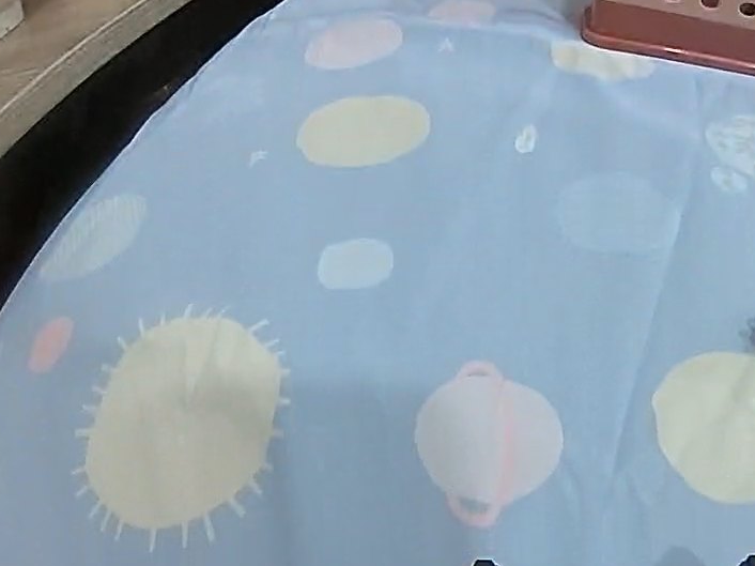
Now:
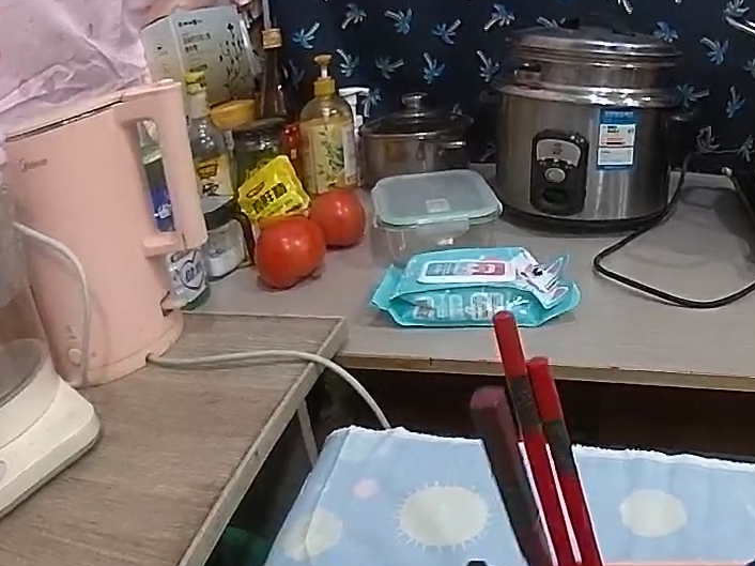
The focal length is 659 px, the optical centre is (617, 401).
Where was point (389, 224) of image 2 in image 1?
out of view
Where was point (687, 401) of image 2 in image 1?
out of view
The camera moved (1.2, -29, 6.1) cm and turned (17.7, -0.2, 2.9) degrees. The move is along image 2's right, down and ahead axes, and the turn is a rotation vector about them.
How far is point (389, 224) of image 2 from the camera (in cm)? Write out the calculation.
Match in image 1: out of view, so can't triangulate
Depth by eye ≈ 68.9 cm
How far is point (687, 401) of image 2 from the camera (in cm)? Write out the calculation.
Match in image 1: out of view, so can't triangulate
Depth by eye ≈ 65.4 cm
